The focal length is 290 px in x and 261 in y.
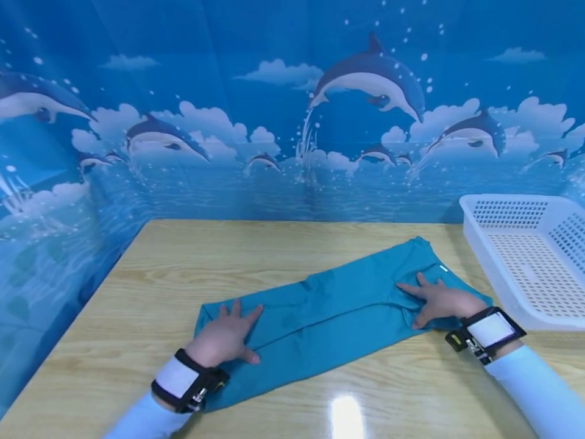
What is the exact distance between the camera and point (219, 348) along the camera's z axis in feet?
1.284

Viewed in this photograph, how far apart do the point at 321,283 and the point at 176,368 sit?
0.979 feet

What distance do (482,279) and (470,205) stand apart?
0.617ft

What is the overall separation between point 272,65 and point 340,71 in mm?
104

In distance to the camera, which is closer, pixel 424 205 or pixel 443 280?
pixel 443 280

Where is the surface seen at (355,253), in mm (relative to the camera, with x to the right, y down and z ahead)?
(143, 83, 640)

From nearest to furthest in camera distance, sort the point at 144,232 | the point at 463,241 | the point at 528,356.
1. the point at 528,356
2. the point at 463,241
3. the point at 144,232

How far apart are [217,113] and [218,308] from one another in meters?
0.390

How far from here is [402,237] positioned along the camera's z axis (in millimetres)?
672

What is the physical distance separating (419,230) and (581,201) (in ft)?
1.127

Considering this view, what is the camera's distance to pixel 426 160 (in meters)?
0.559

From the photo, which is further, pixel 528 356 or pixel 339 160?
pixel 339 160

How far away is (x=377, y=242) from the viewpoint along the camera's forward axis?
662 mm

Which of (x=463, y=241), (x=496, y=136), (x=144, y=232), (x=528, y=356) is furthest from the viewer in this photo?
(x=144, y=232)

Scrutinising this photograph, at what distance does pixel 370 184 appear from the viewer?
0.619 m

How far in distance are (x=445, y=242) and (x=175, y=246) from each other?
2.082ft

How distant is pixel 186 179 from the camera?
2.156 feet

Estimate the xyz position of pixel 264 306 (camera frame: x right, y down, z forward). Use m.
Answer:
(-0.052, 0.181, 0.551)

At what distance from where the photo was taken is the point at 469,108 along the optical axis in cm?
47.6

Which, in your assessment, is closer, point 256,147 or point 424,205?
point 256,147

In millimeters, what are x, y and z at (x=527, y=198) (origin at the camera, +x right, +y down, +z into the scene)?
(562, -54, 649)

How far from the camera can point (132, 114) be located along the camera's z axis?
1.740 ft

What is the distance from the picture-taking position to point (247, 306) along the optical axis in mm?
552
